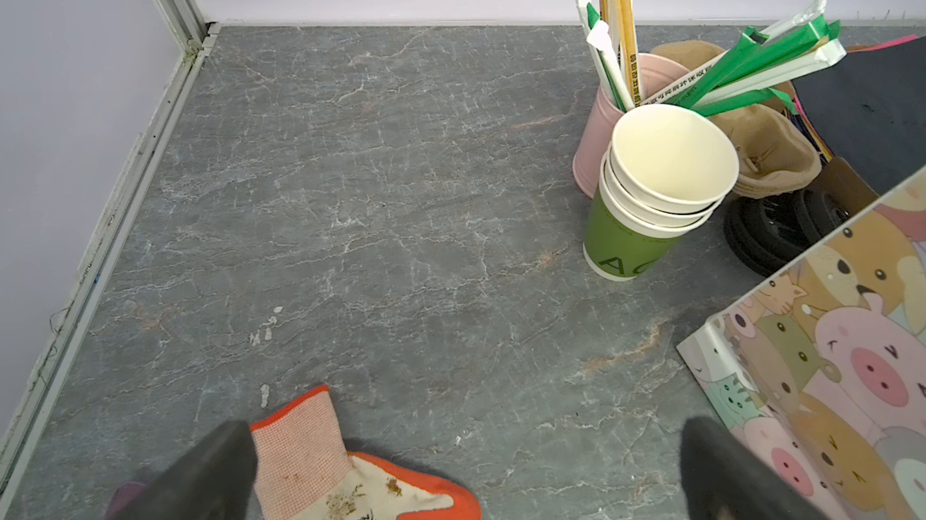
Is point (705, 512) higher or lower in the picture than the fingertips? In the picture, point (705, 512) appears lower than the fingertips.
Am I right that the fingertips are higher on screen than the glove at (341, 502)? Yes.
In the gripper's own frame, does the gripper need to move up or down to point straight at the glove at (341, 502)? It's down.
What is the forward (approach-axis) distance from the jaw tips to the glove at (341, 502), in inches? Around 4.5 inches forward.
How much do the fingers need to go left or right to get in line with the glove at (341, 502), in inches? Best guess: 3.1 inches left.
